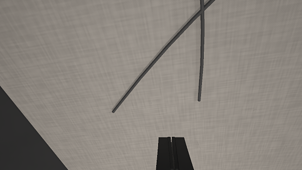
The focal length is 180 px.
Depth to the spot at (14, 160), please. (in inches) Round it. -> 11 in.
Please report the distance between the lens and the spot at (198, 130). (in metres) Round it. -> 0.24 m.
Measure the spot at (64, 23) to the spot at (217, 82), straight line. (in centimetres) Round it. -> 16 cm.
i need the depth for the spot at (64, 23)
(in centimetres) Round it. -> 16 cm.
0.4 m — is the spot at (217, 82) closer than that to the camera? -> Yes.
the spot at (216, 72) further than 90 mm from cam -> Yes.
